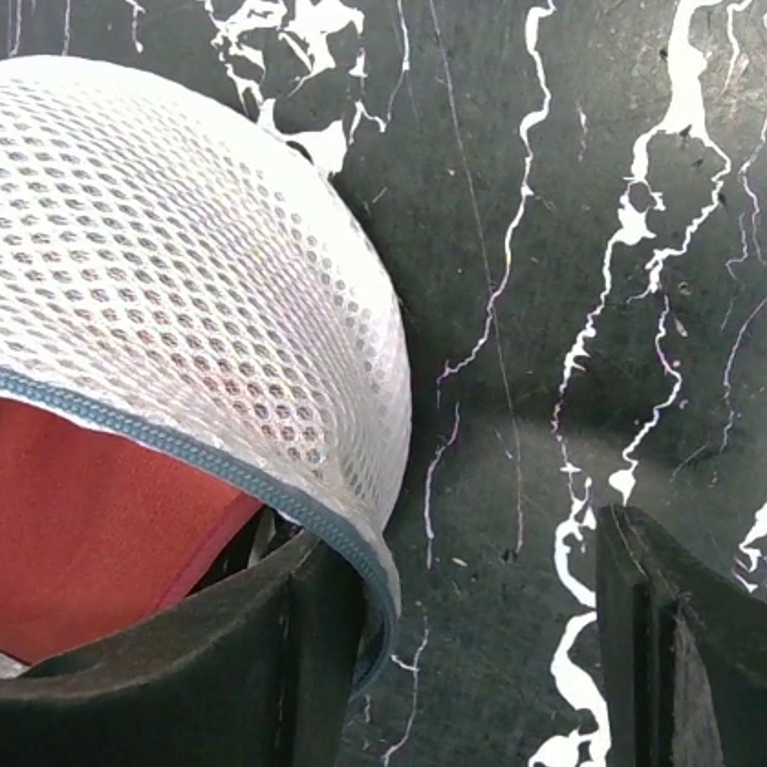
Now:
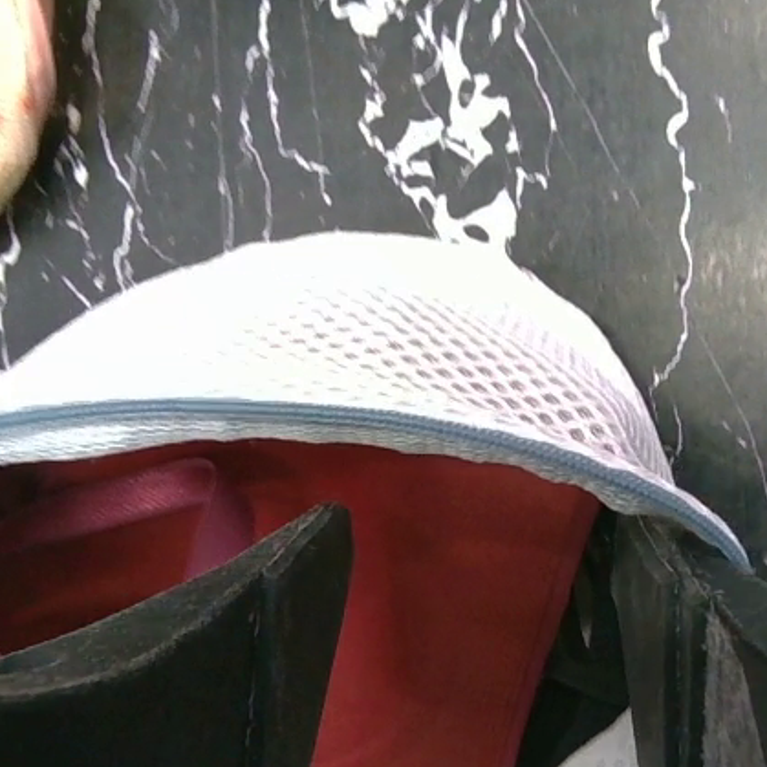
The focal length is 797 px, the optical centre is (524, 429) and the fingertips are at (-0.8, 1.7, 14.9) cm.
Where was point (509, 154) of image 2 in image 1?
[352, 78]
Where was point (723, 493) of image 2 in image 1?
[482, 492]
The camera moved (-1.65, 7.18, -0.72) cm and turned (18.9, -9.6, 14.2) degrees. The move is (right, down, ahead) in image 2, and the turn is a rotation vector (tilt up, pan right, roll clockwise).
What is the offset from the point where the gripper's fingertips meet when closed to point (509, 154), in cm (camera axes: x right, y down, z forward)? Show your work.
Match in image 1: (352, 78)
Lens distortion: small
Corrected for the turn = (352, 78) rotated by (-18.9, 9.6, -14.2) degrees = (454, 395)
Shift in y = 395 - 154 = 241 px
Pixels from centre = 395 - 429 = -34 px
Depth = (focal length * move down - pixels from centre * move ahead) / shift = (797 * 7.18 - (-34) * (-0.72)) / 241 = (5722.46 - 24.48) / 241 = 5697.98 / 241 = 23.6 cm
Right of the camera = (x - centre x) * depth / focal length = (509 - 524) * 23.6 / 797 = -0.4 cm
Down from the camera = (y - centre y) * depth / focal length = (154 - 429) * 23.6 / 797 = -8.1 cm
Offset = (right, down, depth) - fingertips = (-0.4, -8.1, 23.6) - (-0.8, 1.7, 14.9) = (0.4, -9.8, 8.7) cm
Would closing now pinch that exact spot? no
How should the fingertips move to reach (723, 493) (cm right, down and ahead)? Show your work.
Match in image 1: (482, 492)
Lens distortion: small
Corrected for the turn = (482, 492) rotated by (-18.9, 9.6, -14.2) degrees = (671, 765)
Shift in y = 765 - 493 = 272 px
Pixels from centre = 765 - 429 = 336 px
Depth = (focal length * move down - pixels from centre * move ahead) / shift = (797 * 7.18 - 336 * (-0.72)) / 272 = (5722.46 - (-241.92)) / 272 = 5964.38 / 272 = 21.9 cm
Right of the camera = (x - centre x) * depth / focal length = (723 - 524) * 21.9 / 797 = 5.5 cm
Down from the camera = (y - centre y) * depth / focal length = (493 - 429) * 21.9 / 797 = 1.8 cm
Offset = (right, down, depth) - fingertips = (5.5, 1.8, 21.9) - (-0.8, 1.7, 14.9) = (6.3, 0.1, 7.0) cm
Would closing now pinch that exact spot? no
